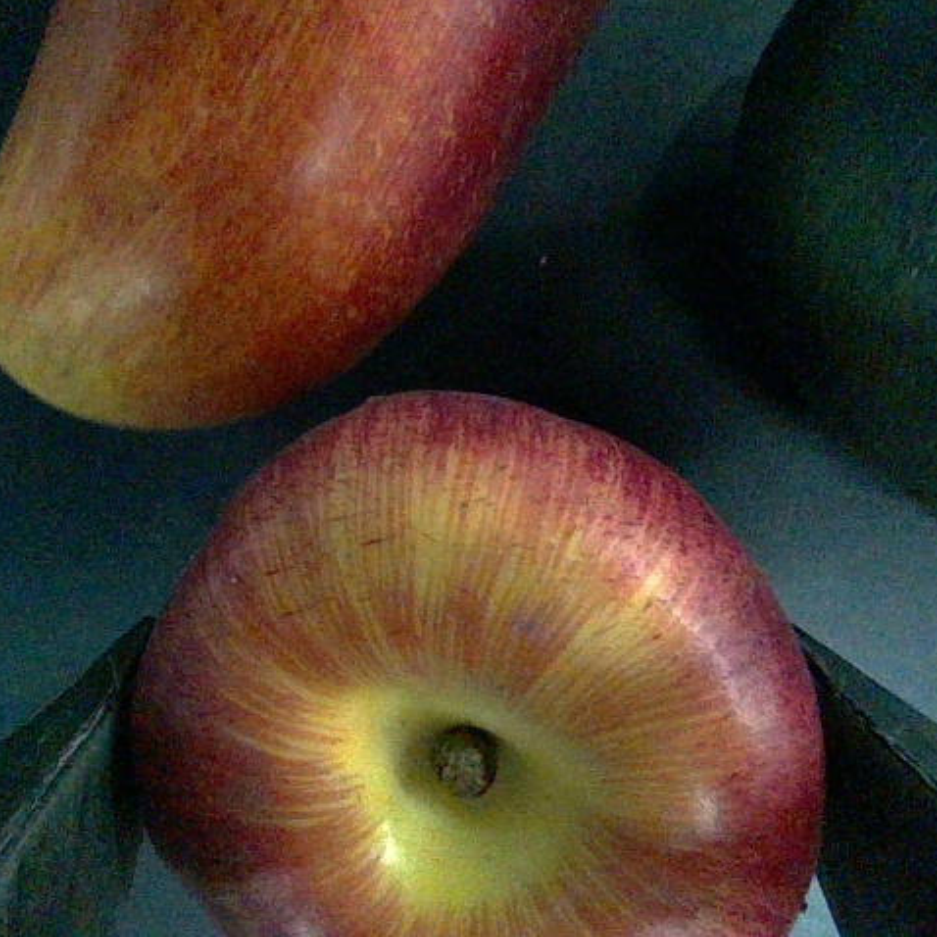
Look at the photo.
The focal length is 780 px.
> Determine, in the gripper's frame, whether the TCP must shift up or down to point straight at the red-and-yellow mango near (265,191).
up
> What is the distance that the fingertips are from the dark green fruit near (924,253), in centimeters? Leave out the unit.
7
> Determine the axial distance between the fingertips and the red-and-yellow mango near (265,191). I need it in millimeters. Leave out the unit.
10
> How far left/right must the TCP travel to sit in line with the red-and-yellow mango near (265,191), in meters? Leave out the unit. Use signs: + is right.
-0.02
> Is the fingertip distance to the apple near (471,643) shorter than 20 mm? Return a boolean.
false
